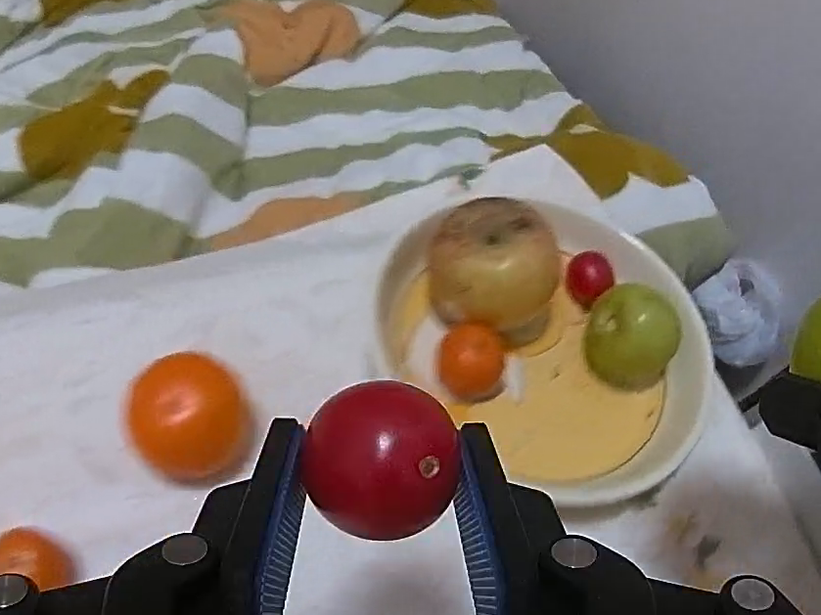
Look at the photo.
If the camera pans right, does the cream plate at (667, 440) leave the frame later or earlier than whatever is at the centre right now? later
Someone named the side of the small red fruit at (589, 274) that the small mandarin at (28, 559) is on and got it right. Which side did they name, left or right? left
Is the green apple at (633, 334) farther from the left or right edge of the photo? left
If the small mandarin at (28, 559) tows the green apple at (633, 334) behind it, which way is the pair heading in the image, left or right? left
